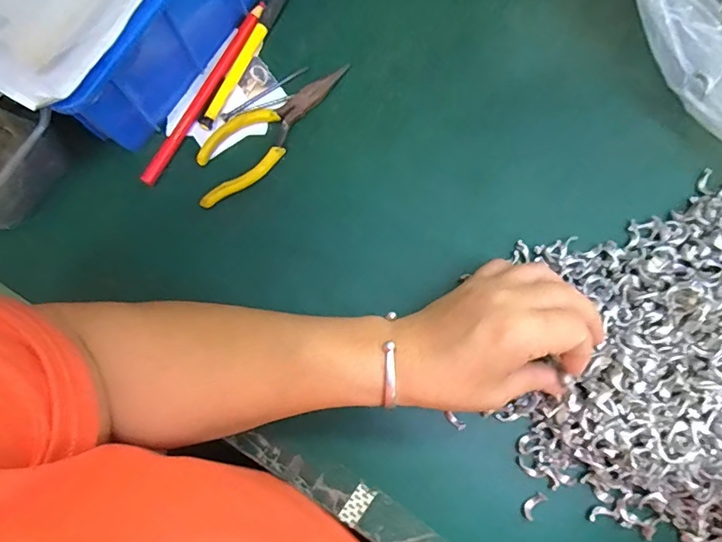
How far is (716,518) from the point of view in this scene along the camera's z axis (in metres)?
0.293

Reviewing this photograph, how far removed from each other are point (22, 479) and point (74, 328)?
115 mm

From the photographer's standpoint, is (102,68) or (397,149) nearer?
(102,68)

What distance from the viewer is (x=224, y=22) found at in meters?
0.362

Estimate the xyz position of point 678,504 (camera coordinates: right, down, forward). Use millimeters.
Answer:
(201, 148, 296)

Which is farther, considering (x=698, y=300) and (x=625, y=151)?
(x=625, y=151)

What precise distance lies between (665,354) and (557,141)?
0.559ft

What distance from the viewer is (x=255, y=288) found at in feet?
1.158

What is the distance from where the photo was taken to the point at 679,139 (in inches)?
14.13

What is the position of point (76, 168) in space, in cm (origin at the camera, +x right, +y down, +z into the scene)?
(-20.7, -7.3, 35.7)

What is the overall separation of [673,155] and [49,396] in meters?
0.416

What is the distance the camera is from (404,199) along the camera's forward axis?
0.365 meters

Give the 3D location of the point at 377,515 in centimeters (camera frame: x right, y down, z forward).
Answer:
(1.1, 16.1, 30.7)

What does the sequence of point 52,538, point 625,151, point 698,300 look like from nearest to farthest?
point 52,538
point 698,300
point 625,151

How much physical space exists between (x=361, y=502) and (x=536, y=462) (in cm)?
11.8

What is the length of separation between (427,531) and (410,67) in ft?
1.081

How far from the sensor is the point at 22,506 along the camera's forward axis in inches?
6.14

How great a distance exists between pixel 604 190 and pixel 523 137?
0.234 ft

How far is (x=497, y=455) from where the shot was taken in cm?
31.2

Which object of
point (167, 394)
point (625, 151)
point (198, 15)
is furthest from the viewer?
point (625, 151)

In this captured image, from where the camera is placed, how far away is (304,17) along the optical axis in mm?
380

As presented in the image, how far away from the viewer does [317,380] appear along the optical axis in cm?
26.6

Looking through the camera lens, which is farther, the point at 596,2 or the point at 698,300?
the point at 596,2
